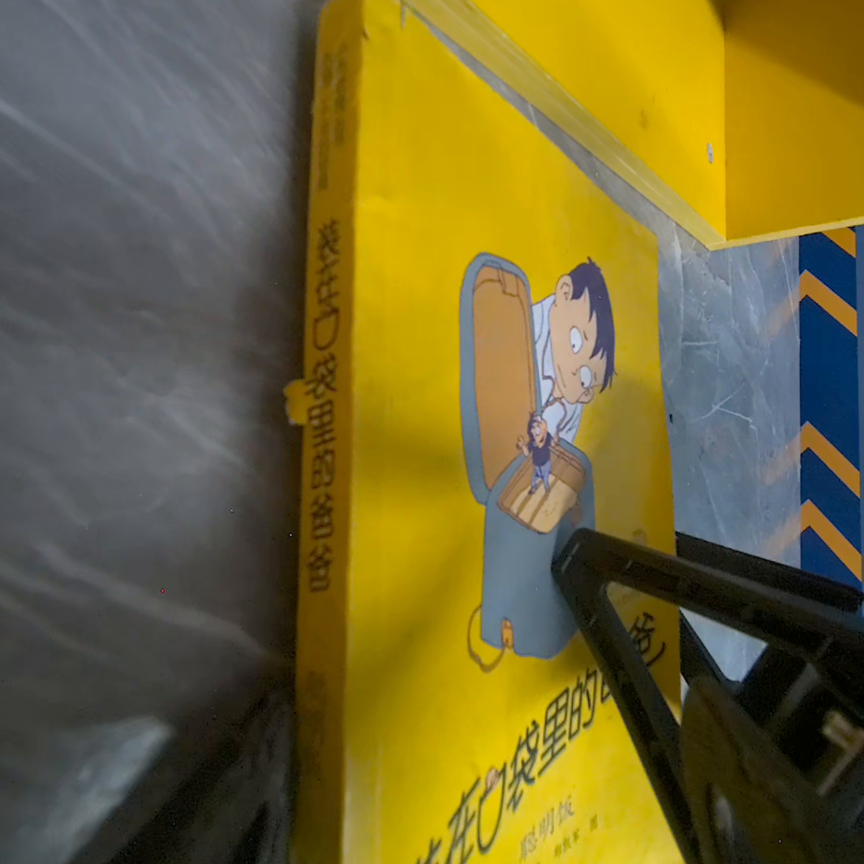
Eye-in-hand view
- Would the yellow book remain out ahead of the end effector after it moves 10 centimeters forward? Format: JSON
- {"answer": false}
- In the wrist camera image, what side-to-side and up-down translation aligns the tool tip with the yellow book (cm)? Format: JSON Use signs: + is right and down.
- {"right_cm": -0.3, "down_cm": -3.4}
